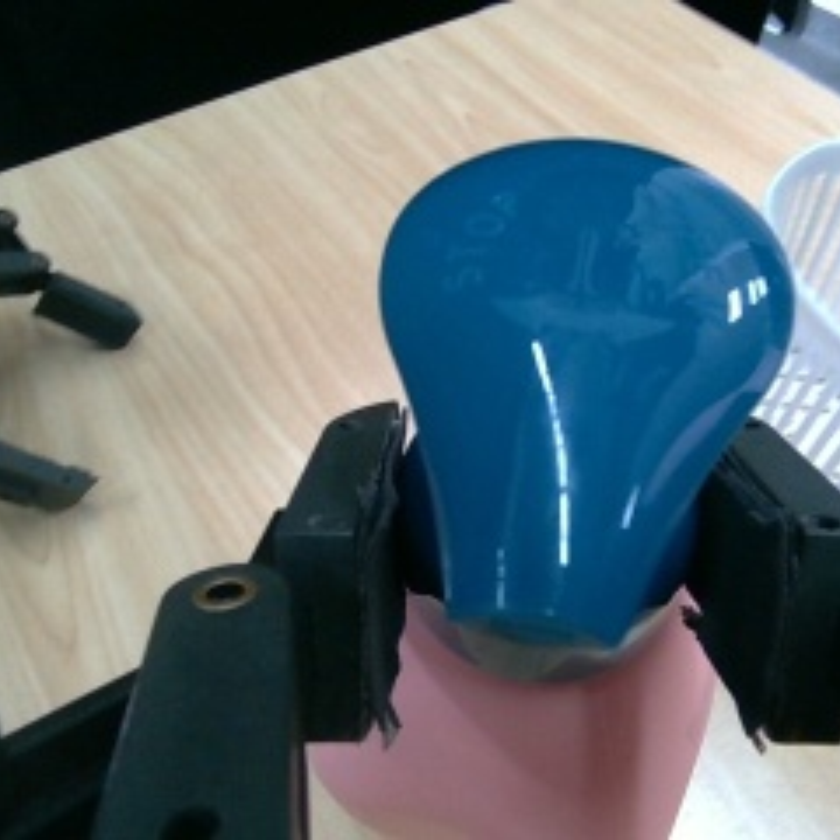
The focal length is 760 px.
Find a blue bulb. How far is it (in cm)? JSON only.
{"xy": [586, 278], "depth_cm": 7.5}
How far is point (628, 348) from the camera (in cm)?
7.2
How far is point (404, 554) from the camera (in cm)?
8.8
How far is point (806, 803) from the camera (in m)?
0.236
